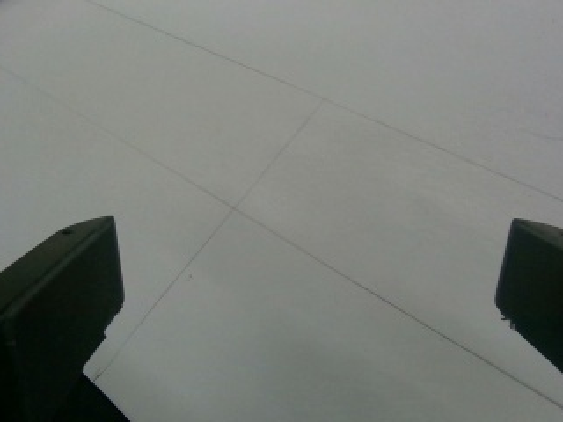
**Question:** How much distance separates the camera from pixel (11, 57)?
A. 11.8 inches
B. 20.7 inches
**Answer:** A.

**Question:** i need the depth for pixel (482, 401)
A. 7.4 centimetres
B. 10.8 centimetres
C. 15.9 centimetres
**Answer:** C.

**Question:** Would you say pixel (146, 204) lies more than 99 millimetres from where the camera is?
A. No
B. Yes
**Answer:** B.

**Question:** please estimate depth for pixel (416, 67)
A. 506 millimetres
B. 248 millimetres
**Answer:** B.

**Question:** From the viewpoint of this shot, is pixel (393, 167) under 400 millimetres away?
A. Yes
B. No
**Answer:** A.

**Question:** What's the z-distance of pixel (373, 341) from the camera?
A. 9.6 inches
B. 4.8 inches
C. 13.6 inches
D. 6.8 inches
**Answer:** D.

